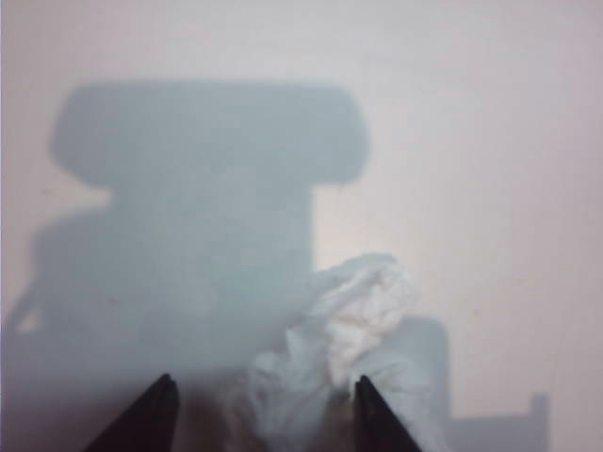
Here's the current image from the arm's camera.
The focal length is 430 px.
* **pixel (x=125, y=377) distance to camera (cm):** 11.2
* **pixel (x=103, y=241) camera depth (cm):** 11.1
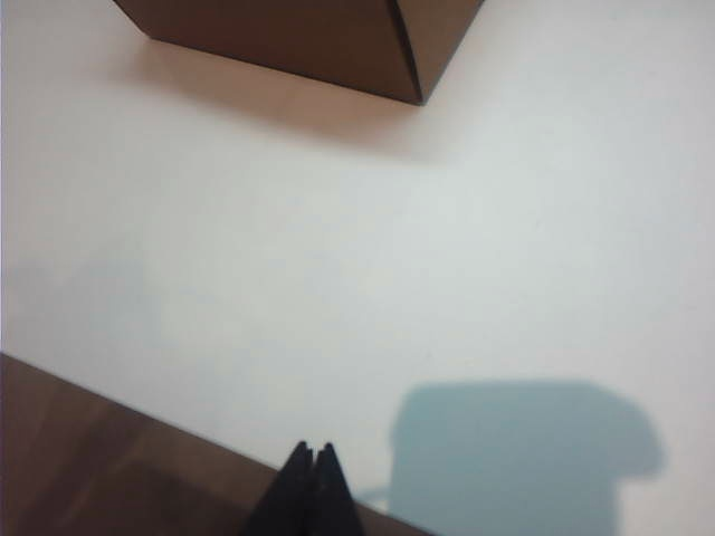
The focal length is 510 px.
* **pixel (x=122, y=496) distance to camera (cm):** 20.9
* **pixel (x=646, y=434) camera depth (cm):** 15.9
